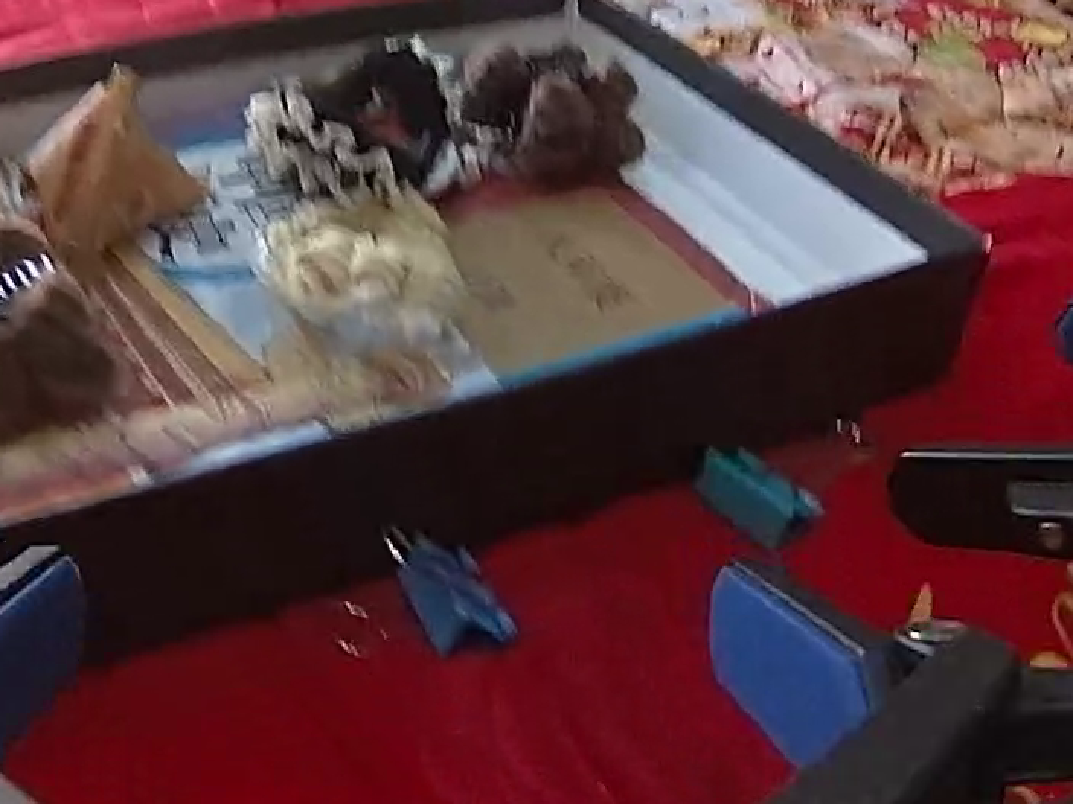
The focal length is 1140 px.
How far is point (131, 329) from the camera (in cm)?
29.0
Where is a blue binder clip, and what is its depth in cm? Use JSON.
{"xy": [453, 597], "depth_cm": 21.5}
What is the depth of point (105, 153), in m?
0.302
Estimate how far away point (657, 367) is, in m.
0.227
